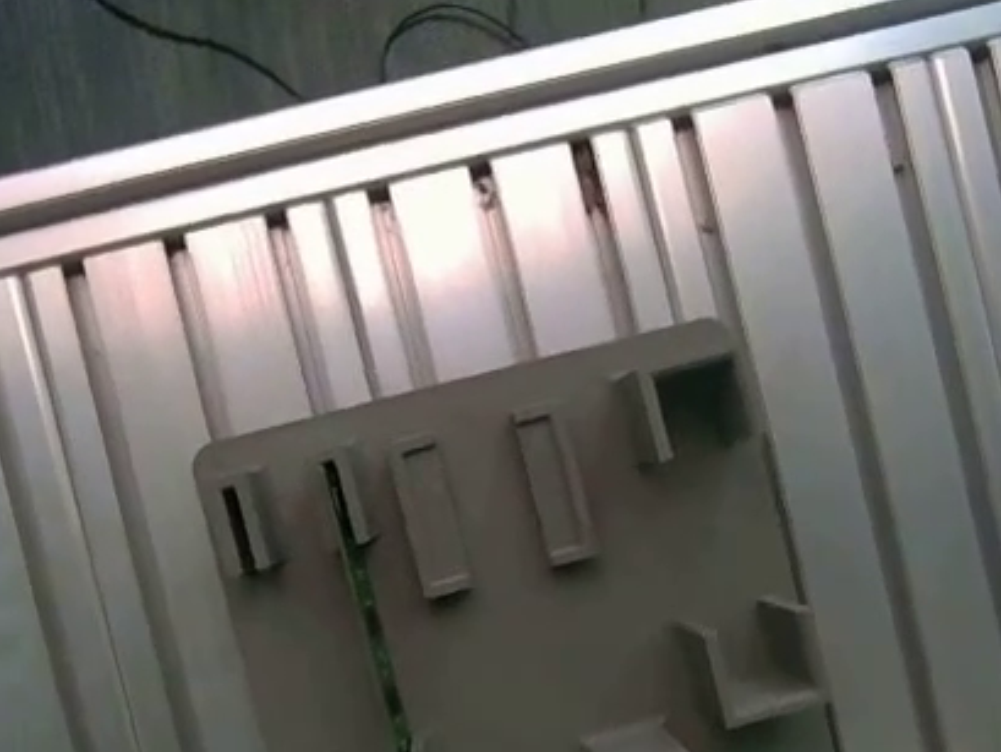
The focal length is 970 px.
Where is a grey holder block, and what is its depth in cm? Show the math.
Position in the image: (764, 689)
Opposite edges: (703, 677), (813, 645)
Size in pixels = √((813 − 703)² + (677 − 645)²) = 115 px
Actual size ≈ 4.0 cm
Distance from the camera = focal length × actual size ÷ size in pixels = 970 × 4.0 ÷ 115 = 33.7 cm
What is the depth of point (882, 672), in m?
0.37
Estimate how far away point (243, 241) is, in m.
0.37
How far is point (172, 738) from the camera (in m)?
0.37
